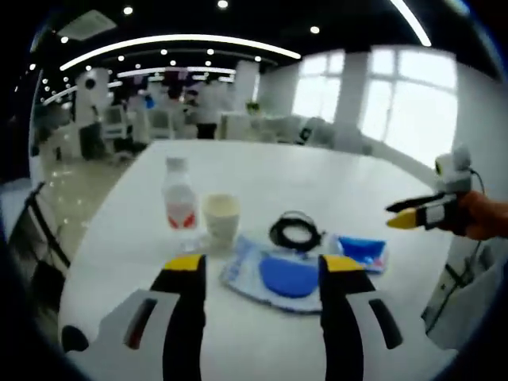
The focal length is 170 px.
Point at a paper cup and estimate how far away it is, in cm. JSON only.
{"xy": [221, 208], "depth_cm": 29.2}
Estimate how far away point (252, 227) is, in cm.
36.9
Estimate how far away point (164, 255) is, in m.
0.253
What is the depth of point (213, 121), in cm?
243.8
